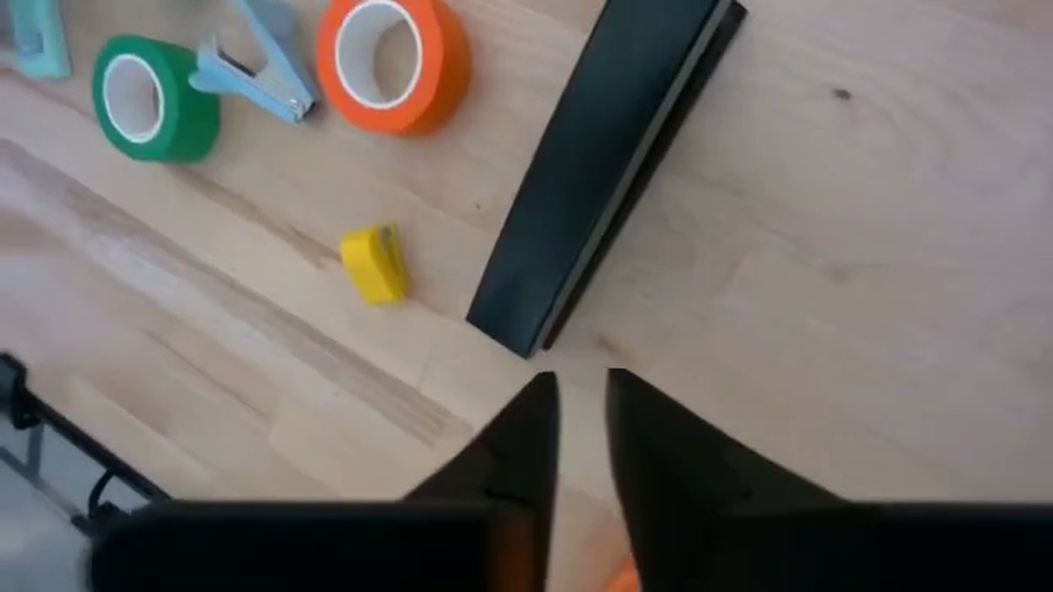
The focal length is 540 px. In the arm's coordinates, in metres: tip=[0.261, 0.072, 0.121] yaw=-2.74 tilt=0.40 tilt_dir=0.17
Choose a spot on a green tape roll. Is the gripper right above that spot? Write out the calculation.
Green tape roll: at (158, 117)
Going straight down, the gripper lands at: (672, 270)
Error right in the picture ≈ -0.258 m
Error up in the picture ≈ 0.064 m
Picture right, in the arm's axes = (cos(yaw), sin(yaw)) = (cos(-2.74), sin(-2.74)) = (-0.920, -0.391)
Picture up, in the arm's axes = (-sin(yaw), cos(yaw)) = (0.391, -0.920)
Move = error right · picture right + error up · picture up = -0.258 · (-0.920, -0.391) + 0.064 · (0.391, -0.920) = (0.262, 0.042) m
Target = tip + move = (0.261, 0.072) + (0.262, 0.042) = (0.523, 0.114) m
Distance to move = √(0.262² + 0.042²) = 0.265 m
Lined up (within 0.02 m)? 0.265 ≥ 0.02, so no
